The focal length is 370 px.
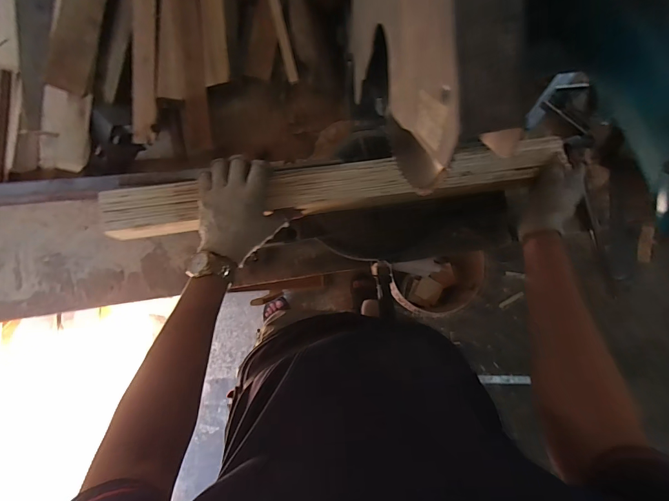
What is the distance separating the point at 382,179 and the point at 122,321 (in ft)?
3.88

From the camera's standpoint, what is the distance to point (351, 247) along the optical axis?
58.8cm

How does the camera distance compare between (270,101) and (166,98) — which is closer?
(166,98)

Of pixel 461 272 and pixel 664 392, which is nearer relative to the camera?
pixel 461 272

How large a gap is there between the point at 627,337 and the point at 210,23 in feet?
5.68

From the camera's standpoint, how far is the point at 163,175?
1.877 ft

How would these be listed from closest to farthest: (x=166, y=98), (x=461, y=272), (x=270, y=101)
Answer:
1. (x=166, y=98)
2. (x=270, y=101)
3. (x=461, y=272)

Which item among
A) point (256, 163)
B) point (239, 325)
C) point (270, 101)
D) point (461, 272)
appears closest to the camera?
point (256, 163)

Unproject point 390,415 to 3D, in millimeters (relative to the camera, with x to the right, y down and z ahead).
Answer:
(58, 172, 380)

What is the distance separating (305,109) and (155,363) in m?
0.47

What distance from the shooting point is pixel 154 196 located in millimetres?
512

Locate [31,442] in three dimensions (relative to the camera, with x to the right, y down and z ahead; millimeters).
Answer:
(-1163, 737, 1401)

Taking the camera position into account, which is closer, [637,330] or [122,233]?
[122,233]

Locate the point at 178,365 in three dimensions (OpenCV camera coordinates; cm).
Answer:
(-18.1, 13.3, 42.4)

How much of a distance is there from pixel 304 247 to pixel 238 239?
172 mm

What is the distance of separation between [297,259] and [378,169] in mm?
213

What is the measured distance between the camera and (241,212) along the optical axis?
48.4 cm

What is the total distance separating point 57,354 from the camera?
1313mm

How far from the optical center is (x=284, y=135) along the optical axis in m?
0.64

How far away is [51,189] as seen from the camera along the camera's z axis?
1.851 feet

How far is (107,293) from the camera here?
1.963 feet

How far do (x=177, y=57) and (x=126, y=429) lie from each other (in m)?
0.52

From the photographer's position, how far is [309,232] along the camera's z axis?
0.58 metres
